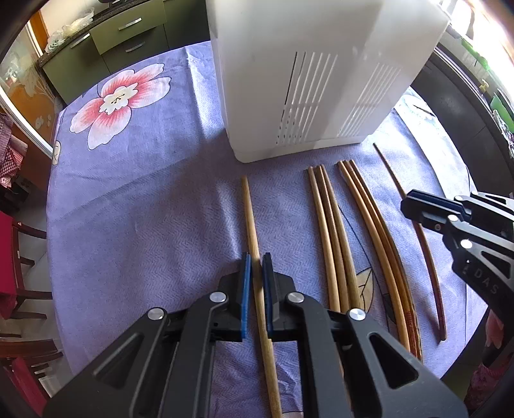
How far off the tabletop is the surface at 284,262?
0 mm
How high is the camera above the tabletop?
134 mm
